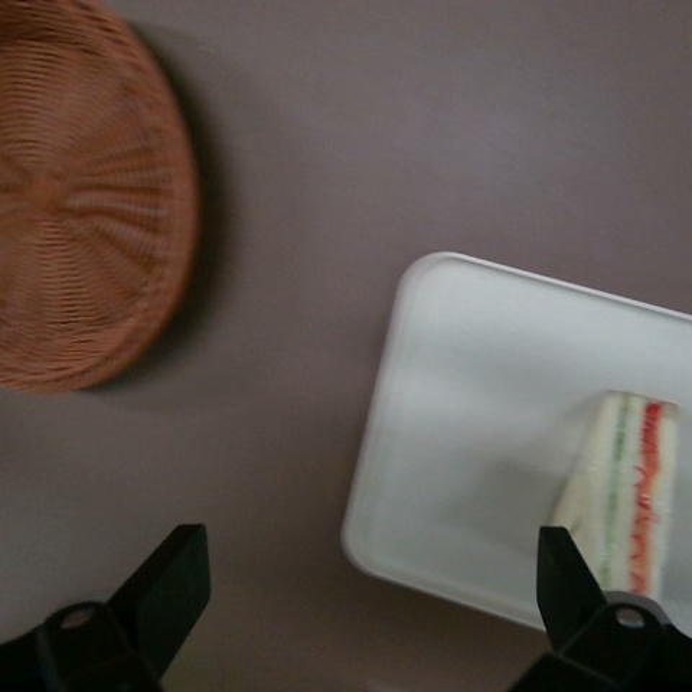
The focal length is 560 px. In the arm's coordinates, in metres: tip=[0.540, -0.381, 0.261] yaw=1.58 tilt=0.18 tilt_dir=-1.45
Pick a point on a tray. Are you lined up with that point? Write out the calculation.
Tray: pixel (488, 375)
Going straight down, the gripper lands at: (462, 361)
Gap right in the picture ≈ 0.019 m
Gap up in the picture ≈ -0.010 m
Picture right, in the arm's axes = (cos(yaw), sin(yaw)) = (cos(1.58), sin(1.58)) = (-0.009, 1.000)
Picture up, in the arm's axes = (-sin(yaw), cos(yaw)) = (-1.000, -0.009)
Move = gap right · picture right + gap up · picture up = 0.019 · (-0.009, 1.000) + (-0.010) · (-1.000, -0.009) = (0.010, 0.019) m
New position = tip + move = (0.540, -0.381) + (0.010, 0.019) = (0.550, -0.362) m
Length of the move = √(0.010² + 0.019²) = 0.021 m
Lined up (within 0.02 m)? 0.021 ≥ 0.02, so no
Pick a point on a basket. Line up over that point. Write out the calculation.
Basket: pixel (55, 189)
Going straight down, the gripper lands at: (462, 361)
Gap right in the picture ≈ -0.311 m
Gap up in the picture ≈ 0.128 m
Picture right, in the arm's axes = (cos(yaw), sin(yaw)) = (cos(1.58), sin(1.58)) = (-0.009, 1.000)
Picture up, in the arm's axes = (-sin(yaw), cos(yaw)) = (-1.000, -0.009)
Move = gap right · picture right + gap up · picture up = -0.311 · (-0.009, 1.000) + 0.128 · (-1.000, -0.009) = (-0.125, -0.312) m
New position = tip + move = (0.540, -0.381) + (-0.125, -0.312) = (0.415, -0.693) m
Length of the move = √((-0.125)² + (-0.312)²) = 0.336 m
Lined up before moving (within 0.02 m)? 0.336 ≥ 0.02, so no
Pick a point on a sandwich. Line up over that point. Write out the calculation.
Sandwich: pixel (624, 483)
Going straight down, the gripper lands at: (462, 361)
Gap right in the picture ≈ 0.108 m
Gap up in the picture ≈ -0.065 m
Picture right, in the arm's axes = (cos(yaw), sin(yaw)) = (cos(1.58), sin(1.58)) = (-0.009, 1.000)
Picture up, in the arm's axes = (-sin(yaw), cos(yaw)) = (-1.000, -0.009)
Move = gap right · picture right + gap up · picture up = 0.108 · (-0.009, 1.000) + (-0.065) · (-1.000, -0.009) = (0.064, 0.109) m
New position = tip + move = (0.540, -0.381) + (0.064, 0.109) = (0.604, -0.272) m
Length of the move = √(0.064² + 0.109²) = 0.126 m
Lined up before moving (within 0.02 m)? 0.126 ≥ 0.02, so no
